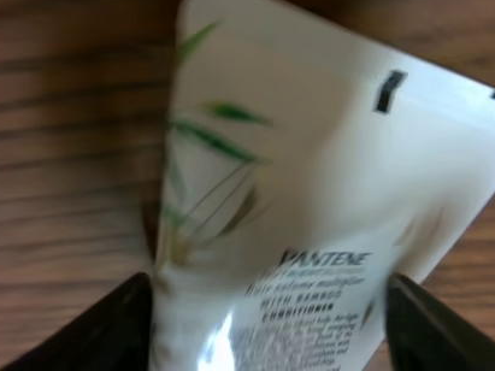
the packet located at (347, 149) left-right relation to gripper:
Right
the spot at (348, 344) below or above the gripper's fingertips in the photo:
Below
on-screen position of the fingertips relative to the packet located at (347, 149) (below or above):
Below
